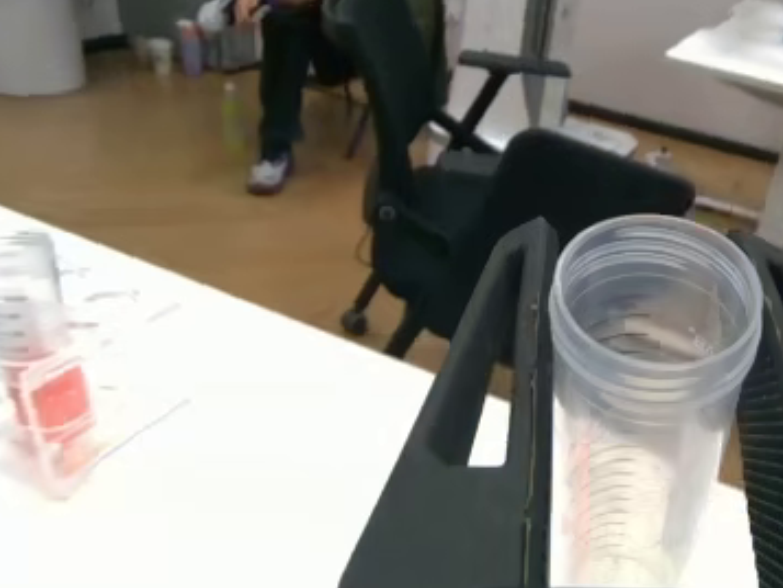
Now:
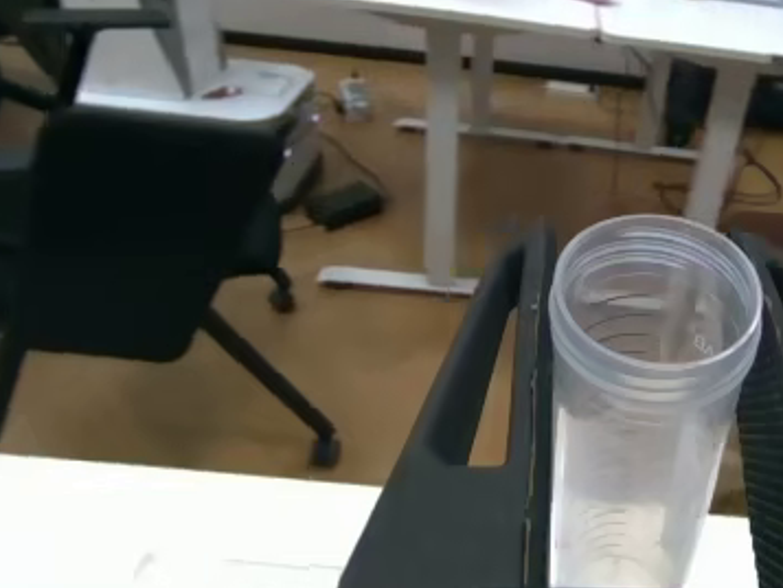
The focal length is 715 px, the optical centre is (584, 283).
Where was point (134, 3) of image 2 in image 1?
[516, 59]
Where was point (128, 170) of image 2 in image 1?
[563, 190]
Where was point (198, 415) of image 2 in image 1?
hidden
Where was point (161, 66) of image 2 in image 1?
[519, 116]
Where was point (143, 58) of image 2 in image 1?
[508, 106]
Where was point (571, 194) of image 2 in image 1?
out of view
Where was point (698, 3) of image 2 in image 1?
out of view
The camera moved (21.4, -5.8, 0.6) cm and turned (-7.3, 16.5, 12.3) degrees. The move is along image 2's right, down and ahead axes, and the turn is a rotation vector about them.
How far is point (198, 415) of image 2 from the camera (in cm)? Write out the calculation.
Match in image 1: hidden, so can't triangulate
Depth by eye: about 135.5 cm
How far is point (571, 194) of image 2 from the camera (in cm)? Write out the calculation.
Match in image 1: out of view, so can't triangulate
Depth by eye: about 227.7 cm
